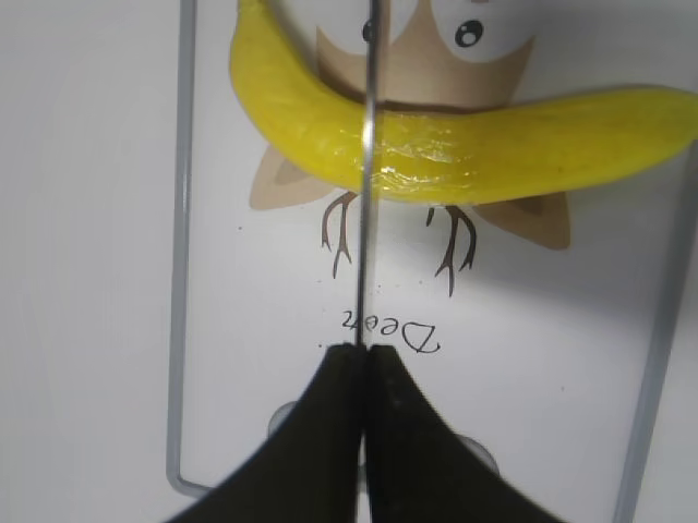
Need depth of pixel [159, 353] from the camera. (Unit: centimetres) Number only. 28.3
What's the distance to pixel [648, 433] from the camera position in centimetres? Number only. 22.3
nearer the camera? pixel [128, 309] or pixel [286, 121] pixel [286, 121]
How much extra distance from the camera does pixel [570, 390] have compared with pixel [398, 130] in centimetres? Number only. 3.1
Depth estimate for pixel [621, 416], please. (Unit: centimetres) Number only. 22.5
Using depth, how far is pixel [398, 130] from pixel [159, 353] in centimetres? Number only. 17.6
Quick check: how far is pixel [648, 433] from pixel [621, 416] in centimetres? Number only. 1.3
